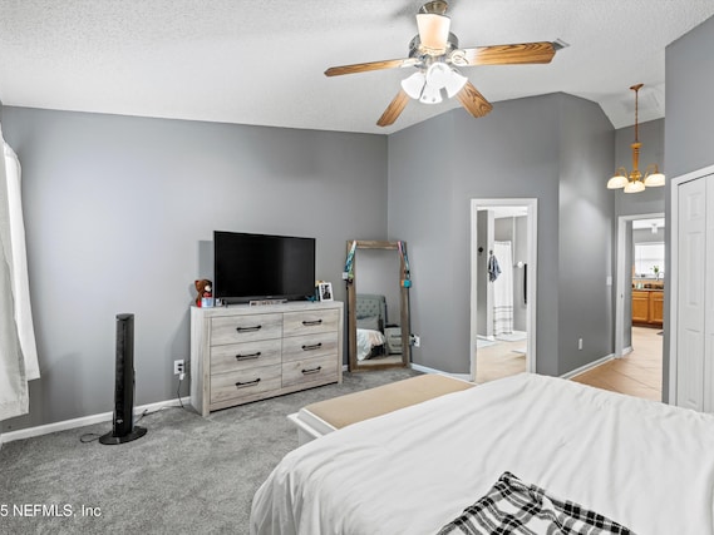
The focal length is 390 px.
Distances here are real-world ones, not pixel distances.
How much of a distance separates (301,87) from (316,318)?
6.94 ft

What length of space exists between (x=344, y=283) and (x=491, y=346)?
2.78 metres

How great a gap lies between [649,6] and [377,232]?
3091 mm

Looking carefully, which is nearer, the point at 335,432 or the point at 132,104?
the point at 335,432

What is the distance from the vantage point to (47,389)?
123 inches

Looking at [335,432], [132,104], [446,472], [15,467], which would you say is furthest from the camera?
[132,104]

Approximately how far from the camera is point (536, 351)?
4009 mm

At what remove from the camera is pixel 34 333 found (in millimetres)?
3068

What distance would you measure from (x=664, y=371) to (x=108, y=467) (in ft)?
13.3

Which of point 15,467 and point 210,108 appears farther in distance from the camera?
point 210,108

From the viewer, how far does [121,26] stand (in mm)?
2307

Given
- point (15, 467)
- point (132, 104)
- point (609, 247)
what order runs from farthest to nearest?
point (609, 247) > point (132, 104) > point (15, 467)

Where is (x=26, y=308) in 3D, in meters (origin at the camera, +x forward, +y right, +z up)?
(2.81, -2.32, -0.29)

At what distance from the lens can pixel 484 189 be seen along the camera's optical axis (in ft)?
13.4

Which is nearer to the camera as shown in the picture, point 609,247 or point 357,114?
point 357,114

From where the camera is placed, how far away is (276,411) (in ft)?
11.0

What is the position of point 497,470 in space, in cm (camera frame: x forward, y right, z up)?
(116, 42, -61)

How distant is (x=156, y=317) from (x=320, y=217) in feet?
6.31

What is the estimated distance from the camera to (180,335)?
363 cm

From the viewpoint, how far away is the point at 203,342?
3272 millimetres

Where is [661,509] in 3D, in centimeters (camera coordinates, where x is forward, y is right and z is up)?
(99, 78, -62)

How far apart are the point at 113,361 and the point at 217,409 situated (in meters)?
0.97

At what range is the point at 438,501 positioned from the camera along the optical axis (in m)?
1.00
